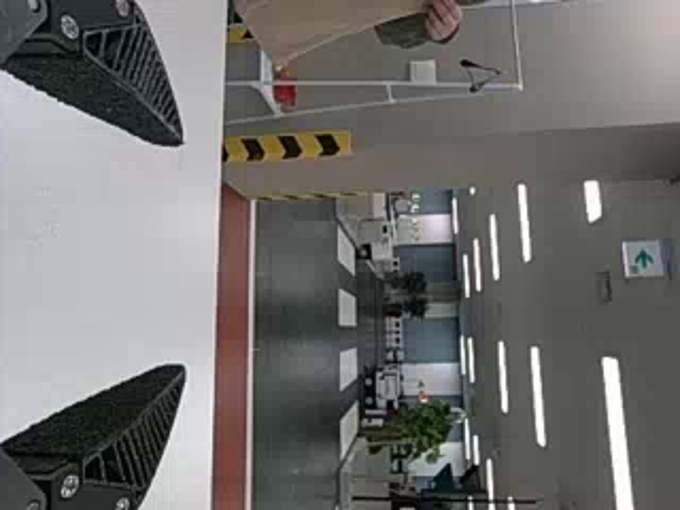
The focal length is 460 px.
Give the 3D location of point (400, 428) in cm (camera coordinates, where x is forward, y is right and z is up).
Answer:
(857.1, 114.1, -323.9)

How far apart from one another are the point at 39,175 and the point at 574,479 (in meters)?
5.643

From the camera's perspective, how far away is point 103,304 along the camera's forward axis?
1.332 ft

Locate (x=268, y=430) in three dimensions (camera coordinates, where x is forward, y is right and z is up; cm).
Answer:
(347.2, -52.6, -131.0)

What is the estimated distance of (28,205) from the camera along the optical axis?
32.9cm

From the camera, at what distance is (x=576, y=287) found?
443.7cm

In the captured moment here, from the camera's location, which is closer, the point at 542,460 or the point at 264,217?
the point at 264,217

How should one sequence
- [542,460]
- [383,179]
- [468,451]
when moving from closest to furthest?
1. [383,179]
2. [542,460]
3. [468,451]

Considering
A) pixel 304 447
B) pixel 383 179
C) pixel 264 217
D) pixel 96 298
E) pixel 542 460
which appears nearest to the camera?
pixel 96 298

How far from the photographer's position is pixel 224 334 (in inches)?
109.09

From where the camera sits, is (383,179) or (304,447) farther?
(304,447)

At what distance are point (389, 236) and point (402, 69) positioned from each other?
23.432 ft

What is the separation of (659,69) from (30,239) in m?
2.544

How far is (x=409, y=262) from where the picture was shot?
453.47 inches

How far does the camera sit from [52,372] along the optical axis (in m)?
0.350

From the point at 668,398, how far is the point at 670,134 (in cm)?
176.5

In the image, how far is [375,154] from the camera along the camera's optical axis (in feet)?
7.569

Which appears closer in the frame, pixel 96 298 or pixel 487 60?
pixel 96 298

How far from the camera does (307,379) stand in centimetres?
470.6

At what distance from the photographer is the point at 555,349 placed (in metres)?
5.185

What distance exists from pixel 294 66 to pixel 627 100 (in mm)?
1595

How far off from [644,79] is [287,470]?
371.3 centimetres

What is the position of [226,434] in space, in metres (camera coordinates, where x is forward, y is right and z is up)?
(2.746, -0.664, -1.057)
